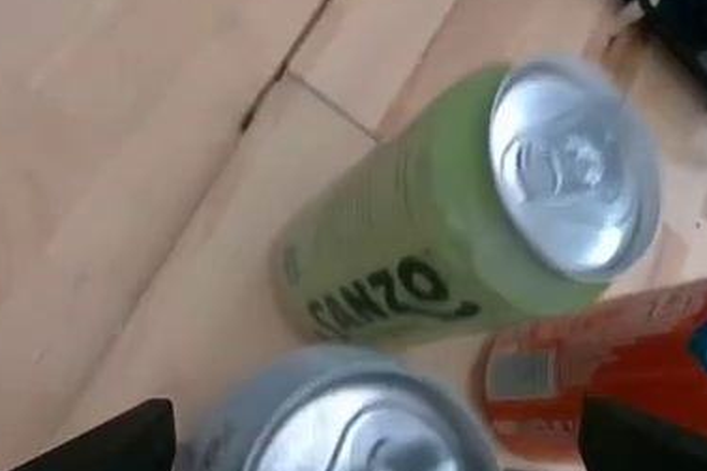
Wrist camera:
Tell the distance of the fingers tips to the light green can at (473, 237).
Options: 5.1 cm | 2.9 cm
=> 5.1 cm
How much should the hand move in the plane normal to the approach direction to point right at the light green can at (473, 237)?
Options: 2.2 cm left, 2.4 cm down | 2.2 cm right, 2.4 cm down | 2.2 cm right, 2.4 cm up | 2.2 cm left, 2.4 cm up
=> 2.2 cm right, 2.4 cm up
